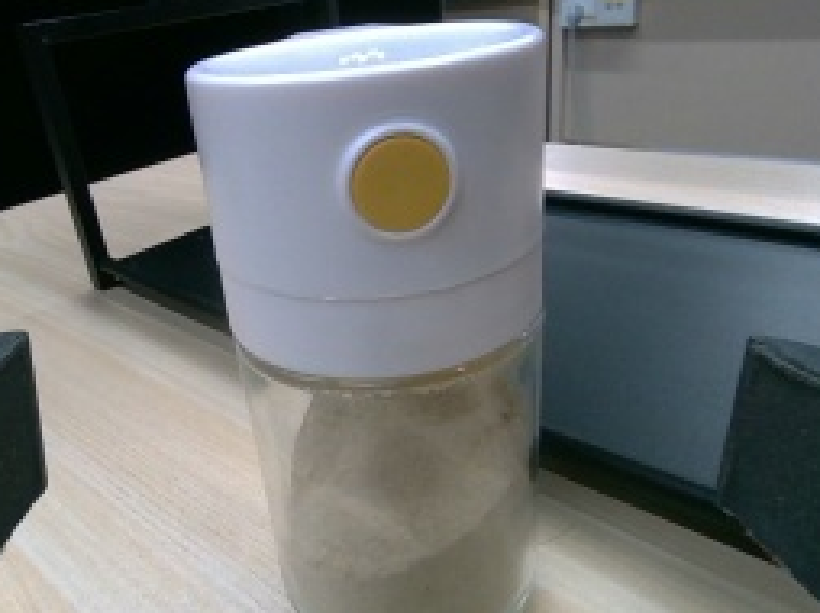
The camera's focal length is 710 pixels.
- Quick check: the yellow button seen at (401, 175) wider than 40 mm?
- No.
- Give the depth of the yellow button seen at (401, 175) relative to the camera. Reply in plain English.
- Relative to the camera, the yellow button seen at (401, 175) sits at a depth of 109 mm.
